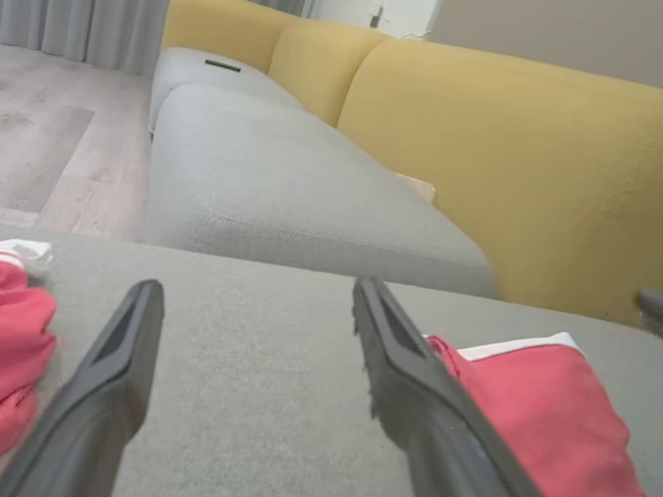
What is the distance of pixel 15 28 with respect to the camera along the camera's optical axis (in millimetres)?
3063

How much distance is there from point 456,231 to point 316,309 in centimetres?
58.1

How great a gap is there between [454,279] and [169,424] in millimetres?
645

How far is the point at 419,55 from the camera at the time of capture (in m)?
1.43

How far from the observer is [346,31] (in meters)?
1.95

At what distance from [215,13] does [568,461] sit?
2902mm

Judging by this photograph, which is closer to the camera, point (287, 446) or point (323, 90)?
point (287, 446)

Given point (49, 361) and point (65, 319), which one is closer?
point (49, 361)

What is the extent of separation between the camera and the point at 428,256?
2.673ft

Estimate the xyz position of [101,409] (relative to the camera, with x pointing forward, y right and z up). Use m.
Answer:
(0.069, -0.034, -0.024)

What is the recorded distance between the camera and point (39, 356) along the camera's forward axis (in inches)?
9.24

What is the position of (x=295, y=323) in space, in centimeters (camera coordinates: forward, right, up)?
(39.3, -2.9, -6.0)

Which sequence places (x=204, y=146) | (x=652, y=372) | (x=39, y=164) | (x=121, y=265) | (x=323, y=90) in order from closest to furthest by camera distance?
(x=121, y=265) < (x=652, y=372) < (x=204, y=146) < (x=39, y=164) < (x=323, y=90)

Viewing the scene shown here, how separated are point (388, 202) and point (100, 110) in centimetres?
187.4

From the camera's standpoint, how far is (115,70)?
3406 mm

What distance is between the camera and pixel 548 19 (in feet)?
4.66

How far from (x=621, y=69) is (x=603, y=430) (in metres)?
1.11

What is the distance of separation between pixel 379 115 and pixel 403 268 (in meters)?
0.84

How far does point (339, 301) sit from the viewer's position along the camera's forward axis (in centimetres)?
46.0

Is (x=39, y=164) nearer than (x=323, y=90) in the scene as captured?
Yes

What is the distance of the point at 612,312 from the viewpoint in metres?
0.89

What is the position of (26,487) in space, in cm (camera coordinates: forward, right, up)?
(5.5, -3.8, -3.0)

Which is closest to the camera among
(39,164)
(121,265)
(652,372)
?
(121,265)
